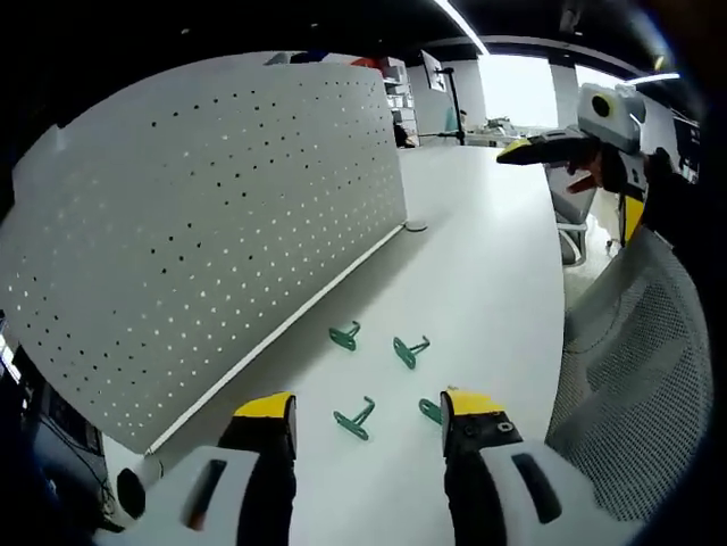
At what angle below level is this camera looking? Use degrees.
about 34 deg

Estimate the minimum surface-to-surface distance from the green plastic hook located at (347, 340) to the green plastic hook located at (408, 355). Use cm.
about 4.8 cm

